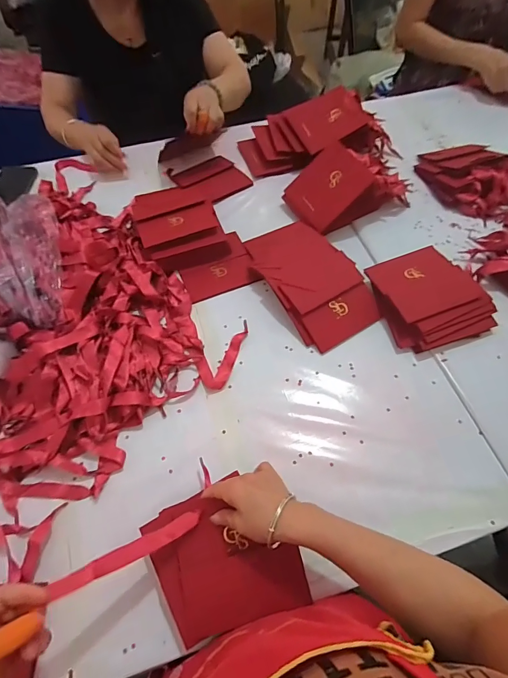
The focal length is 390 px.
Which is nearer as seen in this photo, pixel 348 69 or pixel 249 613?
pixel 249 613

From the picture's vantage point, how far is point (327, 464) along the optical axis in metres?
0.554

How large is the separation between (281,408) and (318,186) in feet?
1.487

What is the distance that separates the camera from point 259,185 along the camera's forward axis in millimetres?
875

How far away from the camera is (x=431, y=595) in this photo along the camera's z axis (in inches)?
13.15

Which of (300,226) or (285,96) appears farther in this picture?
(285,96)

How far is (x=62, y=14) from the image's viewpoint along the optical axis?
984 mm

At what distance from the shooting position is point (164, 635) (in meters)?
0.454

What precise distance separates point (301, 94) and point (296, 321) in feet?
6.101

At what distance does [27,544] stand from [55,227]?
0.490m

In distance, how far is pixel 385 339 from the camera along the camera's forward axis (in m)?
0.656

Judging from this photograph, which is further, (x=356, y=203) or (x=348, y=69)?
(x=348, y=69)

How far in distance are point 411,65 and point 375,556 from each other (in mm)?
1409

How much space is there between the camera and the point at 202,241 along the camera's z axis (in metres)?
0.740

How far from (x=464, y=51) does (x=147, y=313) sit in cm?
109.2

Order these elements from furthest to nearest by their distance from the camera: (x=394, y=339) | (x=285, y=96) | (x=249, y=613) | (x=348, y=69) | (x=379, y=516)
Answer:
(x=285, y=96)
(x=348, y=69)
(x=394, y=339)
(x=379, y=516)
(x=249, y=613)

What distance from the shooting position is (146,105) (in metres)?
1.125

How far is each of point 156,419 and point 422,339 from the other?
0.438 m

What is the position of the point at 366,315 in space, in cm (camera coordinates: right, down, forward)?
(19.6, -4.1, 67.5)

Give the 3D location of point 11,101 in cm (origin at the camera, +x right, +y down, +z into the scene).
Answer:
(-126.6, -124.1, 202.8)

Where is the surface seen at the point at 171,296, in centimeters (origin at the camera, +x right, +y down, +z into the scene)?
(-14.8, -7.6, 69.1)

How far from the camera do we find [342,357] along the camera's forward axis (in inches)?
25.16

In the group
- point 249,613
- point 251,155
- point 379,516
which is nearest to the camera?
point 249,613
